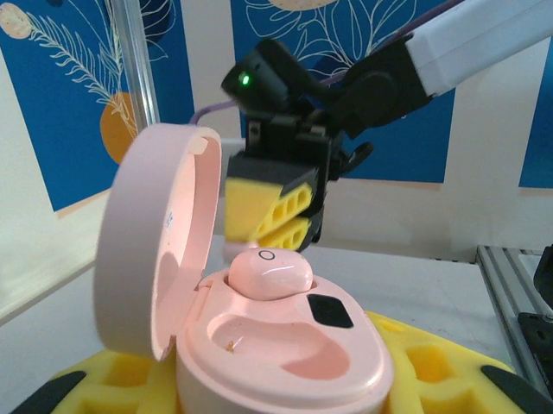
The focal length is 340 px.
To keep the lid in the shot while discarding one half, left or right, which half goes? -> Right.
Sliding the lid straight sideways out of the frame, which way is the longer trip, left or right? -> Right.
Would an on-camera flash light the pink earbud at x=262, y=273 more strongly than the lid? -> No.
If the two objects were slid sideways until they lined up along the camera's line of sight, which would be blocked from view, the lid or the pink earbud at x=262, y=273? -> The pink earbud.
